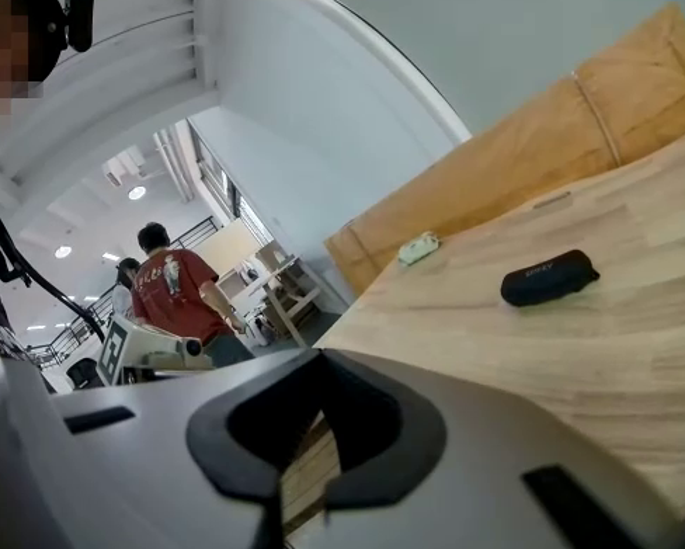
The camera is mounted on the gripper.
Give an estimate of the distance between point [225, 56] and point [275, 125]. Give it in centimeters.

77.6cm.

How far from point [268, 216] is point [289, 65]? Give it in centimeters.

166.7cm.

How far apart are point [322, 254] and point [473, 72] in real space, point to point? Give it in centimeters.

163.6cm.

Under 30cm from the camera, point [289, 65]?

No.

